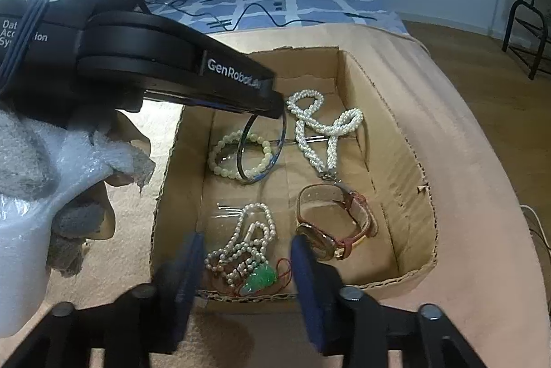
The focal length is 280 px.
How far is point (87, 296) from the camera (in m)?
0.20
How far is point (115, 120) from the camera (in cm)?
10.4
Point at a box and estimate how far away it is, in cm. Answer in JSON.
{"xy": [377, 162], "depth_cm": 22.3}
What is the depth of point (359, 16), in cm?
54.3
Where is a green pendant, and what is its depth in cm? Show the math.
Location: (264, 275)
Edges: (242, 286), (275, 270)
Size in the image = √((275 - 242)² + (286 - 270)²) = 37 px
Actual size ≈ 2.5 cm
Distance = focal length · actual size / size in the image = 280 · 2.5 / 37 = 18.9 cm
